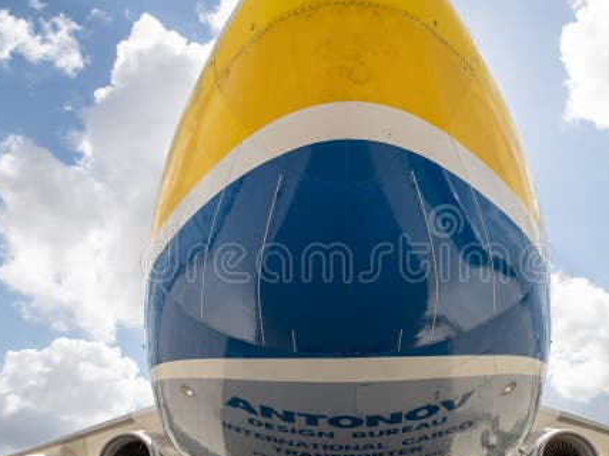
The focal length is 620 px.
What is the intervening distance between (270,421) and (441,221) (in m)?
1.78

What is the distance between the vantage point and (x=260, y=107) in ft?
13.3

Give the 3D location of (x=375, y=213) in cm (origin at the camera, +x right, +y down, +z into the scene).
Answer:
(42, -9, 361)

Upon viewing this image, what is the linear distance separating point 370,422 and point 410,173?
5.42ft

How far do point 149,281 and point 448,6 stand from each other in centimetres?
317

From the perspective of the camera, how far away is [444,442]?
4.34 metres

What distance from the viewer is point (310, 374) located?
383 cm

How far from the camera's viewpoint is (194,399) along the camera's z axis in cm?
446

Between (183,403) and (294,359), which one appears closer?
(294,359)

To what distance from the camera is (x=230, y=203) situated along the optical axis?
3.96 m

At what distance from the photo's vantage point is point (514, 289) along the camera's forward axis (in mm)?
4156

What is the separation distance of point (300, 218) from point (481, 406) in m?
1.90

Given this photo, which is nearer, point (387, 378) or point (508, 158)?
point (387, 378)

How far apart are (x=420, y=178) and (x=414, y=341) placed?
1000mm

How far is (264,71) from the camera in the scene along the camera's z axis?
4.16m

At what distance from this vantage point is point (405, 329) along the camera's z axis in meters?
3.72

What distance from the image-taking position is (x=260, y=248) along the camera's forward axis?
12.4 ft

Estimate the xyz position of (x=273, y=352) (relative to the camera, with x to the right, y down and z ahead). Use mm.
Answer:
(-189, 779, 3873)

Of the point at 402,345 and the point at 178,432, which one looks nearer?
the point at 402,345

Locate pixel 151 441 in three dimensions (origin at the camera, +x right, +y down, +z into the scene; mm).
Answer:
(-1957, 2761, 8144)

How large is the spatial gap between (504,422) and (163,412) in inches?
106
